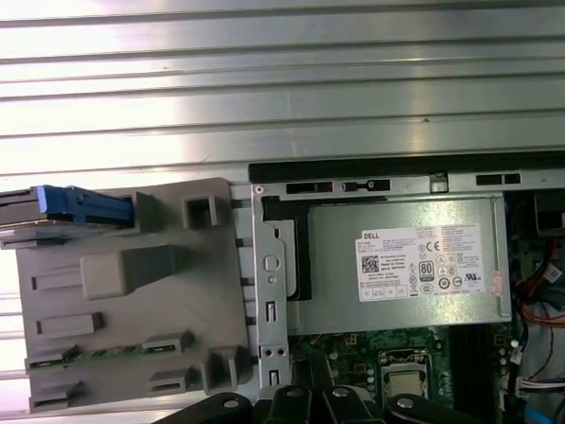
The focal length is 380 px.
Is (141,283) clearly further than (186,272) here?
No

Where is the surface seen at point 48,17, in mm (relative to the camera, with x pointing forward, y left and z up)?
(394, 244, 203)

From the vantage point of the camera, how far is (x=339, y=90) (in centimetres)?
39.2

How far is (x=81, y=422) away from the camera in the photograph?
0.370 meters

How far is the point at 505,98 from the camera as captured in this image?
1.286 feet

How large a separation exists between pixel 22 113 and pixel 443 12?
0.454 meters

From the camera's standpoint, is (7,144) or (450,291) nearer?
(450,291)

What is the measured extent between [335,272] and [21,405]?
364 mm

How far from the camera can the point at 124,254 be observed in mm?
242

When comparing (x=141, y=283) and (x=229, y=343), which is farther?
(x=229, y=343)

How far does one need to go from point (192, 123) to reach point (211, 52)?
0.255ft

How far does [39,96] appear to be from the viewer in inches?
15.32

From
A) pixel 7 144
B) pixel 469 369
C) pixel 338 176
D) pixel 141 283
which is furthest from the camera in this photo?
pixel 7 144

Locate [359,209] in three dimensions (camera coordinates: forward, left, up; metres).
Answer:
(0.224, -0.046, 0.001)

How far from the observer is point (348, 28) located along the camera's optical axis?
0.396 m

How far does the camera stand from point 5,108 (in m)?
0.388

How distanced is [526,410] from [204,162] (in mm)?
386

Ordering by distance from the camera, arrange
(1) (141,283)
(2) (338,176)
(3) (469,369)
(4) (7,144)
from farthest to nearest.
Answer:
1. (4) (7,144)
2. (3) (469,369)
3. (1) (141,283)
4. (2) (338,176)

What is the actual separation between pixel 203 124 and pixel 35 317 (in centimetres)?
25.4

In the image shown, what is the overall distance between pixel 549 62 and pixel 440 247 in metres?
0.312

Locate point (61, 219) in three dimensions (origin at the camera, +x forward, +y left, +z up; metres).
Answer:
(0.233, 0.138, -0.004)

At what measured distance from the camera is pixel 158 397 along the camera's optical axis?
370mm

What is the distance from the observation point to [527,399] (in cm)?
34.9
